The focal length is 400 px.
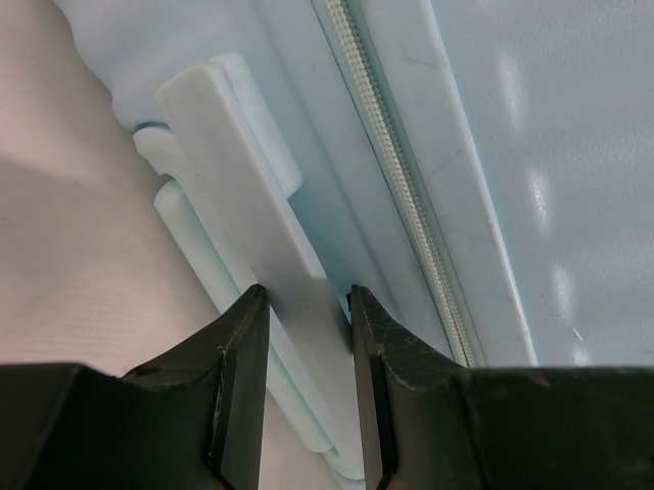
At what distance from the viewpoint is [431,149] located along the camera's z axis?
0.130 m

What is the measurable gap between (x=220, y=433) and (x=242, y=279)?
0.097 meters

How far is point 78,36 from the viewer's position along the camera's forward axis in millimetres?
143

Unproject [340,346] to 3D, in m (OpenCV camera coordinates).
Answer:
(0.004, 0.035, 0.145)

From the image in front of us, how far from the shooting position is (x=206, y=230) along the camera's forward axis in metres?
0.164

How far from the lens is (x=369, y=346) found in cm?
9.3

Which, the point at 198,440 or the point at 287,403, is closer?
the point at 198,440

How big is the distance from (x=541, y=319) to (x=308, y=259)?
0.100 meters

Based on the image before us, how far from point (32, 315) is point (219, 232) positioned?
0.234 ft

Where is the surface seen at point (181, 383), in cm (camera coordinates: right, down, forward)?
(-2.3, 2.0, 6.1)

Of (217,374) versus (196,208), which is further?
(196,208)

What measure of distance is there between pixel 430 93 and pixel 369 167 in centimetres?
3.0

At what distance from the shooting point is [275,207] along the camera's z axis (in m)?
0.122

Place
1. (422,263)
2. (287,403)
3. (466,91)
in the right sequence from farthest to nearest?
(287,403)
(422,263)
(466,91)

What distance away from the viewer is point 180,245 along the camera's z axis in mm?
176

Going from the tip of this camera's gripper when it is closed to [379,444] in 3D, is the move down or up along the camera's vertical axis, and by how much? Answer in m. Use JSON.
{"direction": "down", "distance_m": 0.021}

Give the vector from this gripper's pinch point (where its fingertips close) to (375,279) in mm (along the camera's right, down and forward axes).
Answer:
(24, -5, 10)

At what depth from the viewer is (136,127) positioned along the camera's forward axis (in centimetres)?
15.7

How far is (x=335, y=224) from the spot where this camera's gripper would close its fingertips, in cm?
2.8

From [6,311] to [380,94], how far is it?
5.68 inches

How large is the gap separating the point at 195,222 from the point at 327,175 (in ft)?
0.210

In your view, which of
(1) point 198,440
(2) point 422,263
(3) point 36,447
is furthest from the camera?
(2) point 422,263

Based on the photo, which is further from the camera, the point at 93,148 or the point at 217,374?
the point at 93,148

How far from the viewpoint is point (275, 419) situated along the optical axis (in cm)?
23.3

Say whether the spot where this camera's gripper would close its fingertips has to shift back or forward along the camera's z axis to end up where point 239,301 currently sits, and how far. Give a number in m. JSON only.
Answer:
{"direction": "back", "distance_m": 0.025}

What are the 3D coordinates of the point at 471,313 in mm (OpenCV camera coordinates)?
(57, 25, 159)

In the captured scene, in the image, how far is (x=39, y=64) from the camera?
152mm
